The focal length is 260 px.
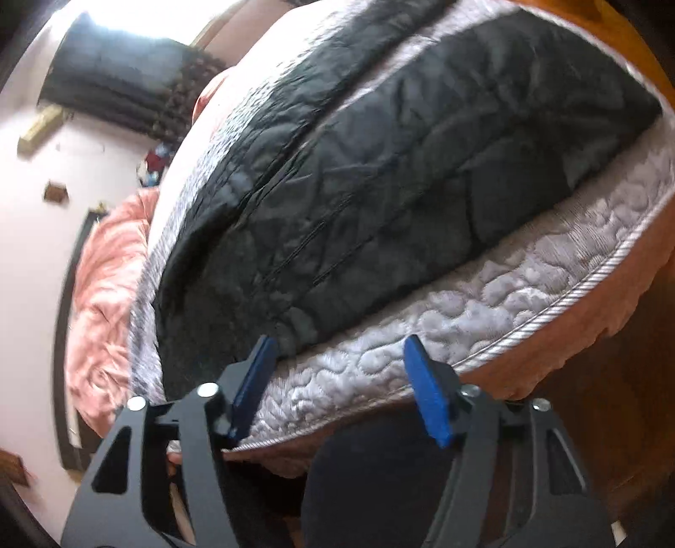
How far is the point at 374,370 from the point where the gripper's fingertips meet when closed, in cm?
8.8

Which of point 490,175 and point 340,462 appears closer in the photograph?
point 490,175

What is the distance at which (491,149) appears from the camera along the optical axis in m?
0.157

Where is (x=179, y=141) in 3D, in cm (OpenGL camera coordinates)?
(-199.5, 170.4, -247.1)

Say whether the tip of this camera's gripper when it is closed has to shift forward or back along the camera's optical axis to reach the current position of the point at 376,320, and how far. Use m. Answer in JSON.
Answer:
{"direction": "forward", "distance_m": 0.082}

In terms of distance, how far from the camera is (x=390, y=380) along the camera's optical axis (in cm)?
19.3

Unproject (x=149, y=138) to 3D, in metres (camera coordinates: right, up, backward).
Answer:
(-2.365, 1.740, -2.264)

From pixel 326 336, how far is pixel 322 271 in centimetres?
6.1

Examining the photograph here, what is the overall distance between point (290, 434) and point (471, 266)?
0.251 m

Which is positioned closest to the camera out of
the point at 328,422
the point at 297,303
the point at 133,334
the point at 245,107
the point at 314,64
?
the point at 328,422

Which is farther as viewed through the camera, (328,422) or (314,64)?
(314,64)

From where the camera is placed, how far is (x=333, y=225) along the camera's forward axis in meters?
0.245

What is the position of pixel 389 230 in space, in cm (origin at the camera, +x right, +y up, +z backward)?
(4.2, 3.8, -20.9)

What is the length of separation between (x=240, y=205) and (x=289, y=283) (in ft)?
0.540

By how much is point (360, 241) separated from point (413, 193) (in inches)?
2.44

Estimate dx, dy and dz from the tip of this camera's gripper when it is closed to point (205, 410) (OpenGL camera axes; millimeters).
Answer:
(-43, -6, 62)

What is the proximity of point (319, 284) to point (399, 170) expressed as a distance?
0.129 metres

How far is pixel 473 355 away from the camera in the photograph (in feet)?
0.517

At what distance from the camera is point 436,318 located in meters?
0.181

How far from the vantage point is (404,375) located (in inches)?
7.22

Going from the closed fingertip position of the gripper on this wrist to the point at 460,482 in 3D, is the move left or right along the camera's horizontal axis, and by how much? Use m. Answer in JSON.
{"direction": "right", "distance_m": 0.028}

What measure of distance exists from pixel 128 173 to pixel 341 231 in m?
3.003

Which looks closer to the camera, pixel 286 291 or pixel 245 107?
pixel 286 291

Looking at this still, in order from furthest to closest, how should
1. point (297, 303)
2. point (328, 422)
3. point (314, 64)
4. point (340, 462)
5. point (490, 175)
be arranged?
1. point (314, 64)
2. point (297, 303)
3. point (328, 422)
4. point (340, 462)
5. point (490, 175)

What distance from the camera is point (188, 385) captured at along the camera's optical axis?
412mm

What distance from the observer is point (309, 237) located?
263 millimetres

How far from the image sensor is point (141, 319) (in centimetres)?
79.5
